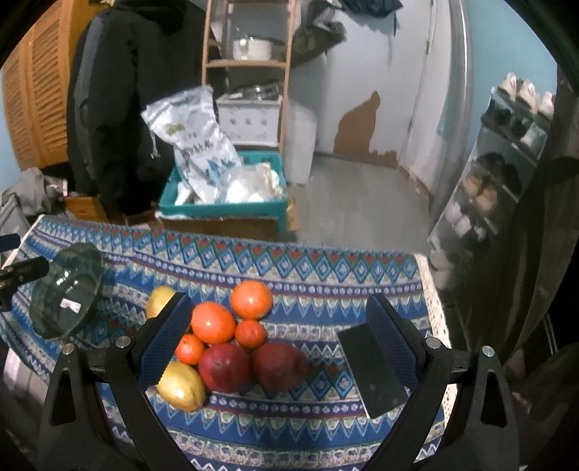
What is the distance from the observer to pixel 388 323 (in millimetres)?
84

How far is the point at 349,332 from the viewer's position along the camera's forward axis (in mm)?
326

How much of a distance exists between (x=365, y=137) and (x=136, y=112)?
5.056ft

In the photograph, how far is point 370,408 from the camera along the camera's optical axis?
0.231 m

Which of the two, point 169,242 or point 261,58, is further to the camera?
point 261,58

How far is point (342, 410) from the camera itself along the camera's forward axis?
0.239m

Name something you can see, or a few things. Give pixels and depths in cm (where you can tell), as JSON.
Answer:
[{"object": "shoe rack", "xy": [507, 152]}, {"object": "patterned blue tablecloth", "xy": [326, 283], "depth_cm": 39.6}, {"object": "wooden shelf", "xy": [249, 63], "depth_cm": 58.8}, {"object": "black phone", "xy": [369, 370], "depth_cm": 27.7}]

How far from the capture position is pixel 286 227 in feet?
2.262

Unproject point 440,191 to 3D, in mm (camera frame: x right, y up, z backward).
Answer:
(998, 269, -1112)

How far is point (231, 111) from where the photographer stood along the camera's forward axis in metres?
0.672

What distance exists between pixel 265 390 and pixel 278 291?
0.172 metres

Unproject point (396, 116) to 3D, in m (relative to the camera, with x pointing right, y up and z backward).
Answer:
(0.890, 0.897, -1.361)

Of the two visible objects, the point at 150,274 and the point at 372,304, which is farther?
the point at 150,274

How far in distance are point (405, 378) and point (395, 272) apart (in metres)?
0.384

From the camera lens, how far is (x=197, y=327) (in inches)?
10.92

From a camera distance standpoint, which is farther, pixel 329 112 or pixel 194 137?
pixel 329 112

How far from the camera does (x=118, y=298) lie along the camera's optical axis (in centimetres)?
30.6

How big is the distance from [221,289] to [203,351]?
13.5cm
